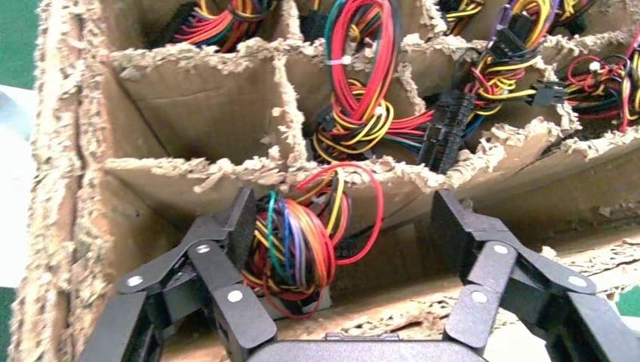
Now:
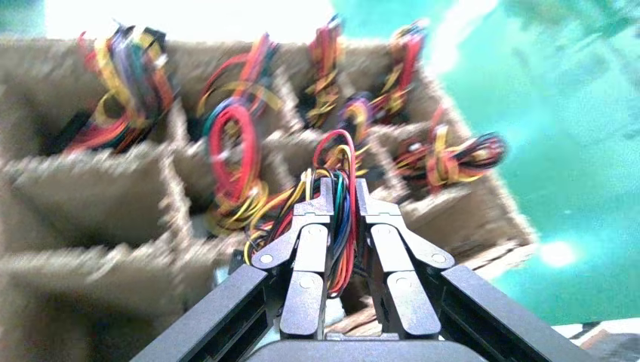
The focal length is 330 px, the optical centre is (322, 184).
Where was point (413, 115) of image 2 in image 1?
[594, 23]
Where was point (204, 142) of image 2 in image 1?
[325, 41]
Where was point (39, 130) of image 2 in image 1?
[143, 25]
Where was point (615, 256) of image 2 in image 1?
out of view
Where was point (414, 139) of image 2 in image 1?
[594, 55]
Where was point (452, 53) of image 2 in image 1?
out of view
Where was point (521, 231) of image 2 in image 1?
out of view
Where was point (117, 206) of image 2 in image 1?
[221, 117]
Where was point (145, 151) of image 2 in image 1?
[256, 47]
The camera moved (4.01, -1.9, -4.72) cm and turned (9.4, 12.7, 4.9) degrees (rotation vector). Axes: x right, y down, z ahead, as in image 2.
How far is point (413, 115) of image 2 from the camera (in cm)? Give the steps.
Match in image 1: (594, 23)
Lens distortion: small
Corrected for the turn = (594, 23) rotated by (-9.4, -12.7, -4.9) degrees = (468, 86)
Parallax in x = 468 - 413 = 55 px
Pixels from centre = 468 - 322 = 146 px
Depth = (focal length * move right - pixels from centre * move ahead) / parallax = (330 * 4.01 - 146 * (-4.72)) / 55 = (1323.3 - (-689.12)) / 55 = 2012.42 / 55 = 36.6 cm
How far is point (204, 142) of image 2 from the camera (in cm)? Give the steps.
Match in image 1: (325, 41)
Lens distortion: small
Corrected for the turn = (325, 41) rotated by (-9.4, -12.7, -4.9) degrees = (243, 102)
Parallax in y = 102 - 142 = -40 px
Pixels from centre = 102 - 184 = -82 px
Depth = (focal length * move down - pixels from centre * move ahead) / parallax = (330 * (-1.9) - (-82) * (-4.72)) / (-40) = (-627 - 387.04) / (-40) = -1014.04 / (-40) = 25.4 cm
